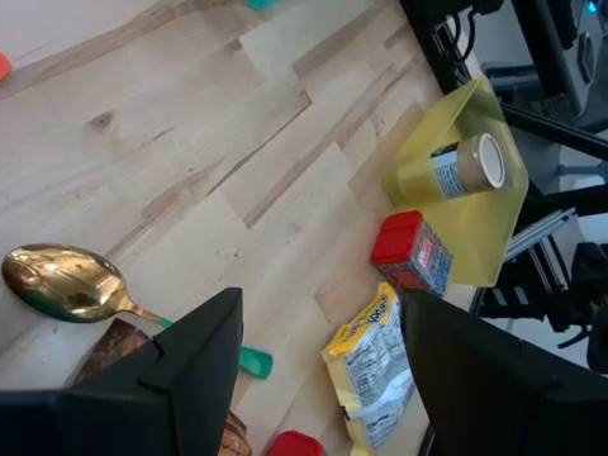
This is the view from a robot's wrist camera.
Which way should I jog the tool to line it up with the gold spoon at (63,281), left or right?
left
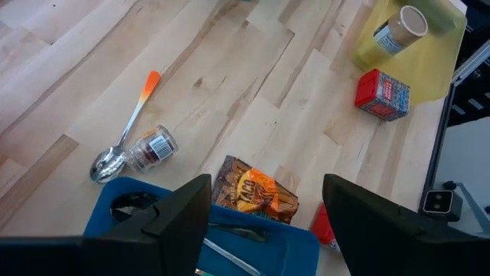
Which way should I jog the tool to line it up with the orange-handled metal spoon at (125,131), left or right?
left
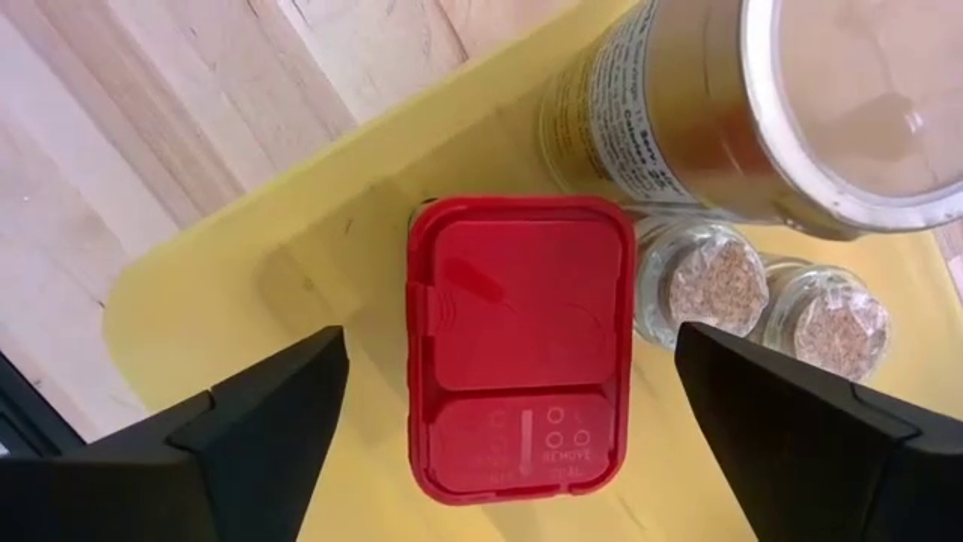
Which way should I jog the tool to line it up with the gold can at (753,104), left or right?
right
